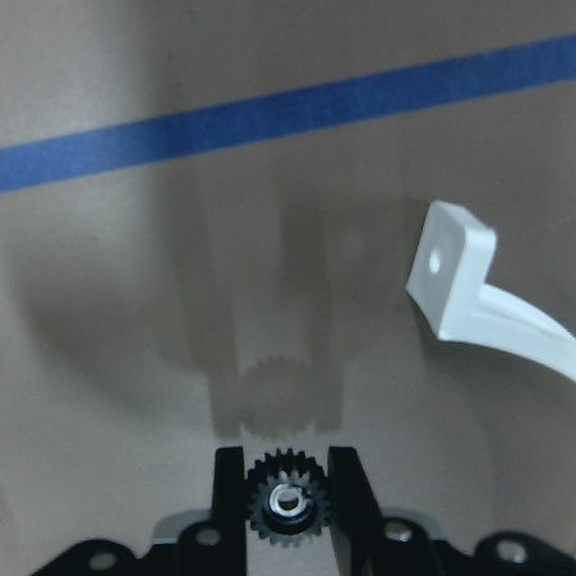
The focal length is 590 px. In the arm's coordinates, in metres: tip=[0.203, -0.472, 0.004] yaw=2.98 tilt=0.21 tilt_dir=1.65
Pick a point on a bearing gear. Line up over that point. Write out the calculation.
Bearing gear: pixel (289, 505)
Spot straight below the gripper: (285, 484)
Error right in the image ≈ -0.001 m
Error up in the image ≈ 0.004 m
Image right, in the arm's axes = (cos(yaw), sin(yaw)) = (cos(2.98), sin(2.98)) = (-0.987, 0.161)
Image up, in the arm's axes = (-sin(yaw), cos(yaw)) = (-0.161, -0.987)
Move = error right × image right + error up × image up = -0.001 × (-0.987, 0.161) + 0.004 × (-0.161, -0.987) = (0.000, -0.004) m
New position = tip + move = (0.203, -0.472) + (0.000, -0.004) = (0.203, -0.476) m
Distance to move = √(0.000² + (-0.004)²) = 0.004 m
Lined up before the move (within 0.02 m)? 0.004 < 0.02, so yes
